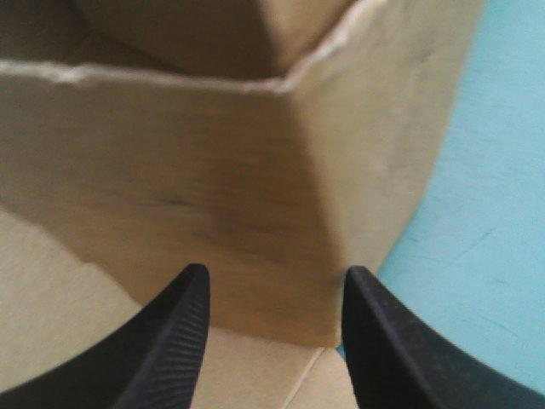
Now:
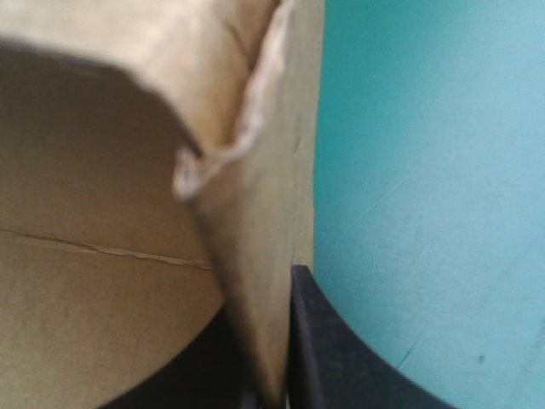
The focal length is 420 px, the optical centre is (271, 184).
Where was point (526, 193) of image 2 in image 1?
out of view
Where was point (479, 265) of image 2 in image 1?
out of view
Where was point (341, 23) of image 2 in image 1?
out of view
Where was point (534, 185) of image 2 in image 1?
out of view
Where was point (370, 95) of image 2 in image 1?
out of view
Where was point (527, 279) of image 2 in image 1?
out of view
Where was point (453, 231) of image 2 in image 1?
[535, 123]
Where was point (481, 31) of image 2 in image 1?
out of view
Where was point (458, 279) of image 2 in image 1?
[533, 169]
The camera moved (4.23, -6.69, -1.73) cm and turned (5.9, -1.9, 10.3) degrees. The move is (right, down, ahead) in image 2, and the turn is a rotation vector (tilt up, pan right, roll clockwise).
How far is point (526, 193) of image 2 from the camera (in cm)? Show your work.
Match in image 1: out of view, so can't triangulate
Estimated depth ≈ 26.2 cm
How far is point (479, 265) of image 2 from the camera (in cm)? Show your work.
Match in image 1: out of view, so can't triangulate
Estimated depth ≈ 25.2 cm
